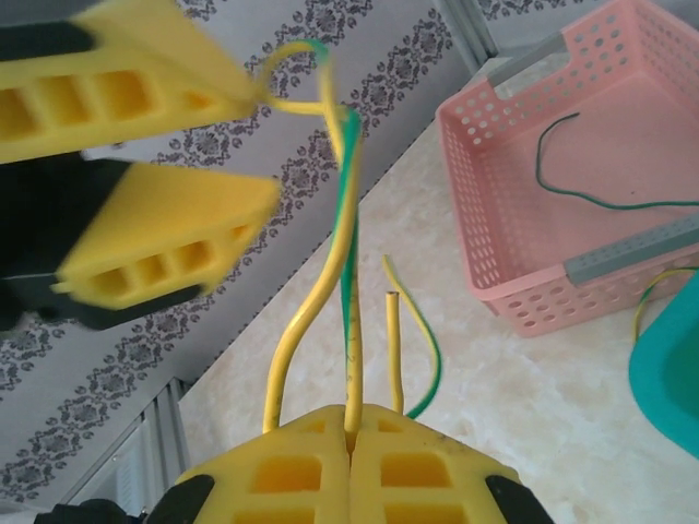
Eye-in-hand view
Measured left/right from the fingertips, the teal basket near column 663, row 366 sits 13.7 centimetres to the right.
Horizontally, the pink basket near column 629, row 150 is offset from the gripper to the right.
Depth-wise, along the approach, the teal basket near column 663, row 366 lies in front of the fingers by 7.9 centimetres.
The approach-axis offset between the TCP and the pink basket near column 629, row 150 is 33.1 centimetres.
